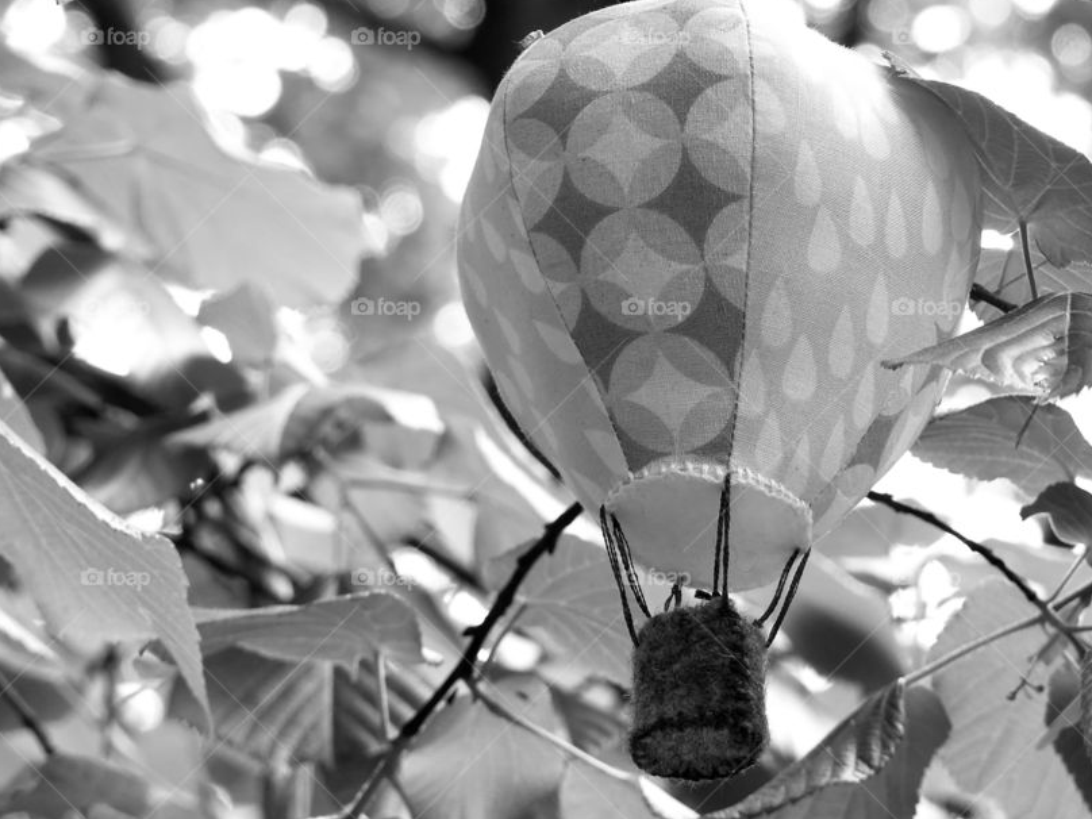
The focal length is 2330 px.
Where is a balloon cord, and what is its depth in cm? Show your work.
Location: (618, 576)
Edge pixels: (600, 508), (635, 646)
Apparent size = sqrt((635 - 600)^2 + (646 - 508)^2) = 142 px
Actual size ≈ 4.0 cm
Depth = focal length * actual size / apparent size = 2330 * 4.0 / 142 = 65.6 cm
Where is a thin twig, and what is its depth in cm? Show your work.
Location: (988, 557)
Edge pixels: (869, 492), (1088, 649)
Apparent size = sqrt((1088 - 869)^2 + (649 - 492)^2) = 269 px
Actual size ≈ 9.1 cm
Depth = focal length * actual size / apparent size = 2330 * 9.1 / 269 = 78.8 cm
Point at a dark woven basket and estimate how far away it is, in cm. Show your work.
Location: (699, 693)
Edge pixels: (689, 779), (708, 600)
Apparent size = sqrt((708 - 689)^2 + (779 - 600)^2) = 180 px
Actual size ≈ 4.8 cm
Depth = focal length * actual size / apparent size = 2330 * 4.8 / 180 = 62.1 cm
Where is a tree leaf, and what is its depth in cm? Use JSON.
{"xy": [1075, 348], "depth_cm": 60.9}
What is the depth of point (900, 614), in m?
1.06
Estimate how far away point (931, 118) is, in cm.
67.8
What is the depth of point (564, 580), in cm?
90.1
